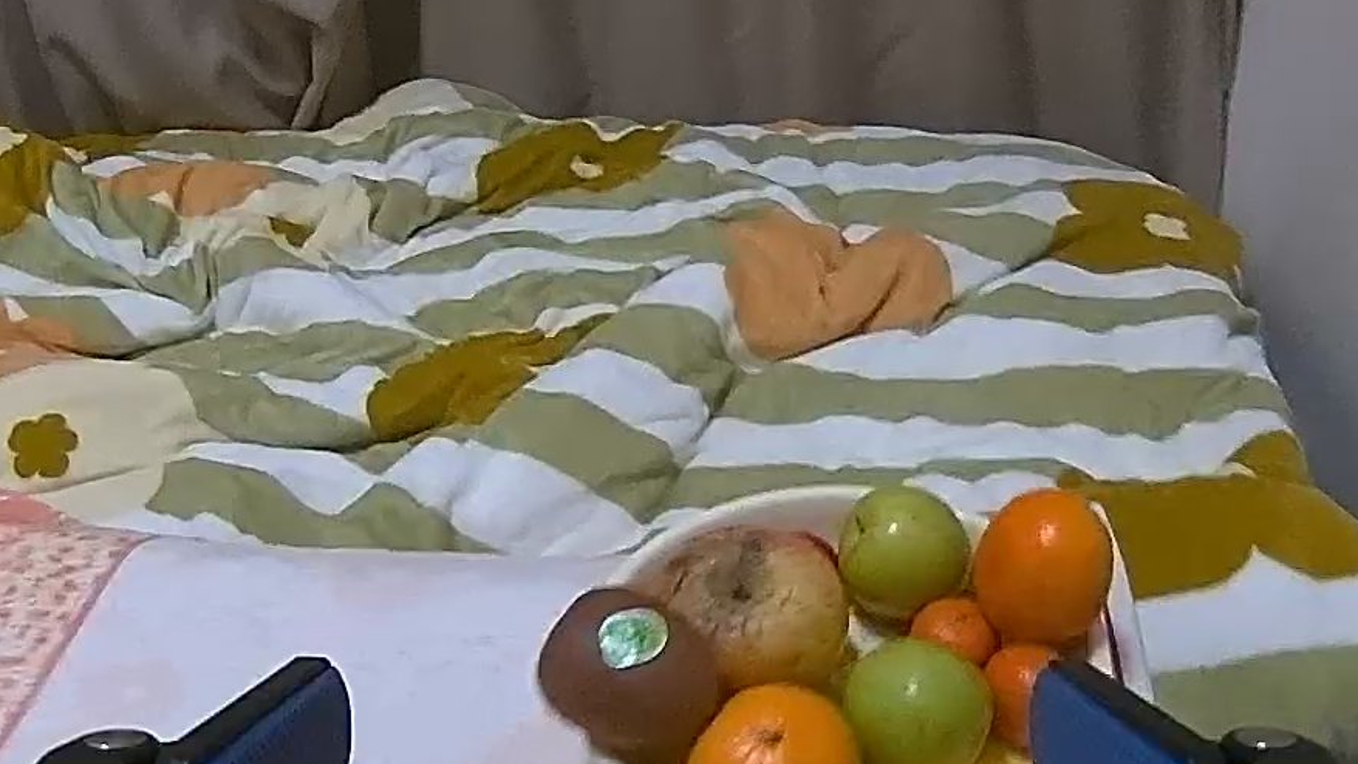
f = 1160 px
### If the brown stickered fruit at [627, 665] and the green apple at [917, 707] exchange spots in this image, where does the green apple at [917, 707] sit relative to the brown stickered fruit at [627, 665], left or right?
Left.

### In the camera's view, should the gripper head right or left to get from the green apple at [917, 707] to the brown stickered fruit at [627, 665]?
Left.

